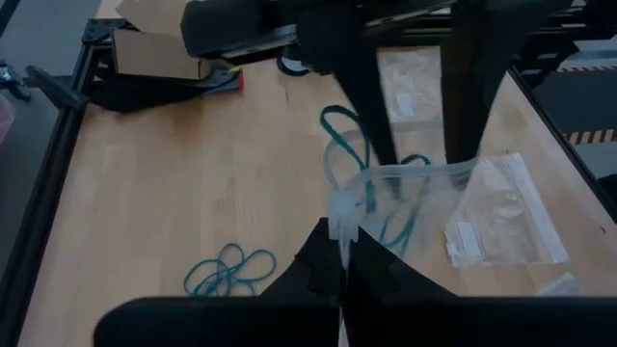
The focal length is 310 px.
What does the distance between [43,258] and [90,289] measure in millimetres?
68

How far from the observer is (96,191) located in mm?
389

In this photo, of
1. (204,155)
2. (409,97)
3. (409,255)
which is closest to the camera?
(409,255)

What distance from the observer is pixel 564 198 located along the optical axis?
1.430ft

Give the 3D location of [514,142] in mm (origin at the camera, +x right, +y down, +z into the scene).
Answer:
(318, -54, 484)

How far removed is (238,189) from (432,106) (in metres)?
0.338

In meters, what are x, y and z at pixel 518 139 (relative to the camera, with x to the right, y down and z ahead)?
(0.327, -0.059, 0.488)

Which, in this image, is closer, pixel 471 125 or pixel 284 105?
pixel 471 125

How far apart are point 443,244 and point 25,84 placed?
1.823 metres

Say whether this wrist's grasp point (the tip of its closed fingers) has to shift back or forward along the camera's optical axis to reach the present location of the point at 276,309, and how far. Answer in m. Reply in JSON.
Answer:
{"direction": "back", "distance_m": 0.074}

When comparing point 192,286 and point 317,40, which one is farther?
point 192,286

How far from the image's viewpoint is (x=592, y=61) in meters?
1.813

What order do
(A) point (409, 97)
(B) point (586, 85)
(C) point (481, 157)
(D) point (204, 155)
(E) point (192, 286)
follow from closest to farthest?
(E) point (192, 286)
(D) point (204, 155)
(C) point (481, 157)
(A) point (409, 97)
(B) point (586, 85)

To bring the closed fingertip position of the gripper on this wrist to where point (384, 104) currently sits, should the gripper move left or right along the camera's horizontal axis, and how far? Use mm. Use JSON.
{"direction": "right", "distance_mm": 20}

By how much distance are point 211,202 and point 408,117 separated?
324 mm

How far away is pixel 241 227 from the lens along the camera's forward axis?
380 mm

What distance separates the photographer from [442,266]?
1.221 ft

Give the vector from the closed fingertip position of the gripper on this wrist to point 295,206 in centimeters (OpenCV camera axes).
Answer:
(-3.0, 2.0, 29.0)

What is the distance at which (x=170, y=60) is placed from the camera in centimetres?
39.1

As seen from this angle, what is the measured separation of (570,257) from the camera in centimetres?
38.9

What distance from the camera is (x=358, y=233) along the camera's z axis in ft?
0.297

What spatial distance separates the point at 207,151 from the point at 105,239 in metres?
0.162

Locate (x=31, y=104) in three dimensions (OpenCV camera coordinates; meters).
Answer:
(-1.200, -0.309, 1.326)

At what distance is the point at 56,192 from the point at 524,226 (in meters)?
0.597

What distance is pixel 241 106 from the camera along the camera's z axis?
482 millimetres

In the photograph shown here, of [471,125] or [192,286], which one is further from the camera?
[192,286]

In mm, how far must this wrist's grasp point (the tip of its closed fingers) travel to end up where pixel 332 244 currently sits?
27
